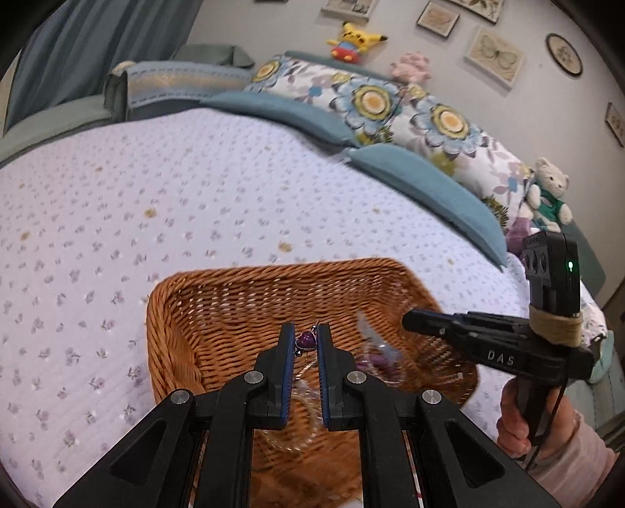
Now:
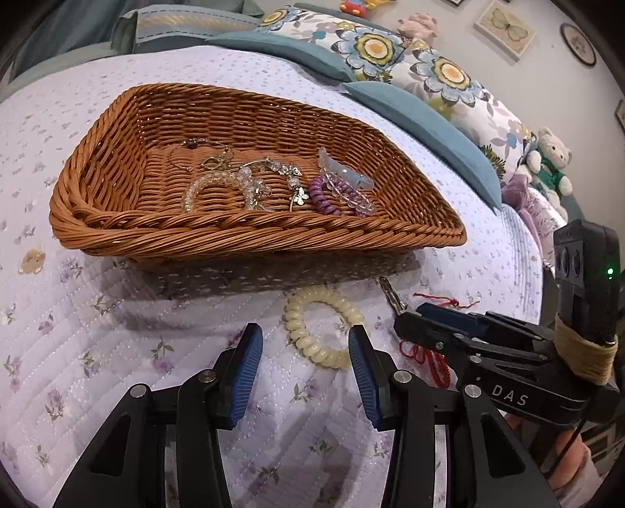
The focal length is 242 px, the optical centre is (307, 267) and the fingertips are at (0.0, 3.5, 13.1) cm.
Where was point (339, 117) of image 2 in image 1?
[369, 266]
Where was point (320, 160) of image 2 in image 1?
[360, 331]
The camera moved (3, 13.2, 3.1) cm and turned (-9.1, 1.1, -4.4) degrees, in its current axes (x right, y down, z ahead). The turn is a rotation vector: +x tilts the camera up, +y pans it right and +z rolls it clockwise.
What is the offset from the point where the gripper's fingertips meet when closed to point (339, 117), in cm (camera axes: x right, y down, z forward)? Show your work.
Same point in image 1: (369, 266)
Lens distortion: too large to triangulate
Depth ~ 23.5 cm
Right of the camera ~ 3.6 cm
Down from the camera ~ -17.0 cm
From the fingertips = (right, down, depth) - fingertips = (3.6, -17.0, 23.5) - (0.0, 3.5, 13.1) = (3.6, -20.5, 10.4) cm
If I closed now, would that point be between the fingertips? no
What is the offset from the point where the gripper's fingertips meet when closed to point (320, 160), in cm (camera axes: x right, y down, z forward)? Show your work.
Same point in image 1: (360, 331)
Lens distortion: small
With the camera's turn undone = (360, 331) rotated by (9.1, -1.1, 4.4) degrees = (350, 295)
Disparity in y = 295 - 160 = 135 px
Pixels from centre = 295 - 267 = 28 px
Depth = (focal length * move down - pixels from centre * move ahead) / disparity = (242 * 13.2 - 28 * 3.1) / 135 = (3194.4 - 86.8) / 135 = 3107.6 / 135 = 23.0 cm
Right of the camera ~ 1.4 cm
Down from the camera ~ -10.9 cm
From the fingertips = (right, down, depth) - fingertips = (1.4, -10.9, 23.0) - (0.0, 3.5, 13.1) = (1.4, -14.4, 9.9) cm
If I closed now, would that point be between the fingertips? no
